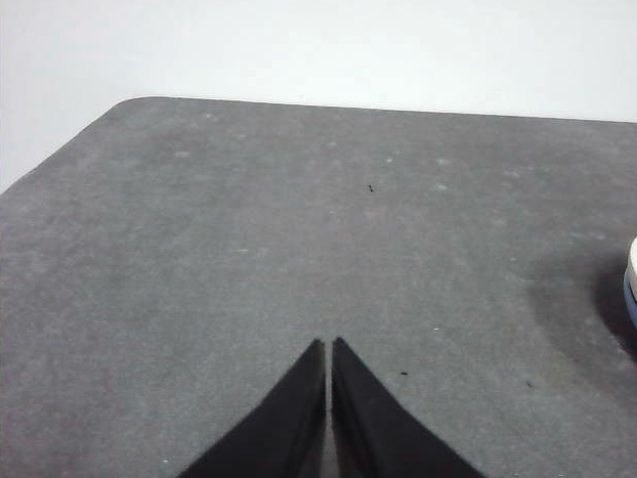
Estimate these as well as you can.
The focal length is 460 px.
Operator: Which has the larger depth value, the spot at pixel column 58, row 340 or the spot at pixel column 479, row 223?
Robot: The spot at pixel column 479, row 223 is farther.
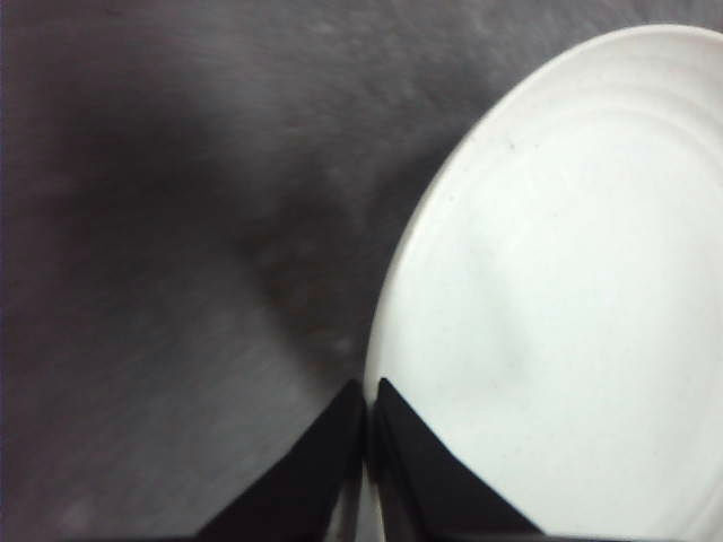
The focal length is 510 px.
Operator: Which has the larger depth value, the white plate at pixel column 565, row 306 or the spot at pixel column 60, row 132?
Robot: The spot at pixel column 60, row 132 is farther.
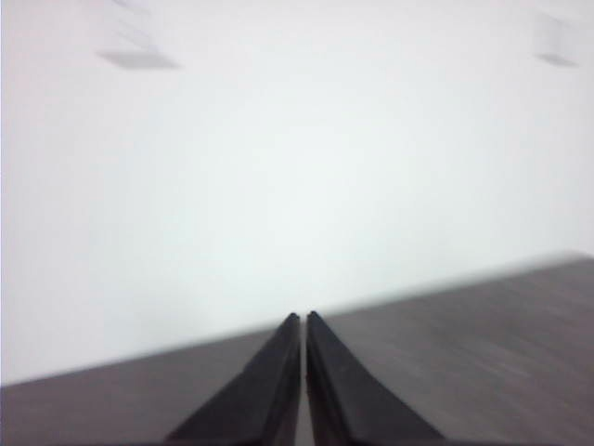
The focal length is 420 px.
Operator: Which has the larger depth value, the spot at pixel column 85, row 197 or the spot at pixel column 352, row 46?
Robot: The spot at pixel column 352, row 46 is farther.
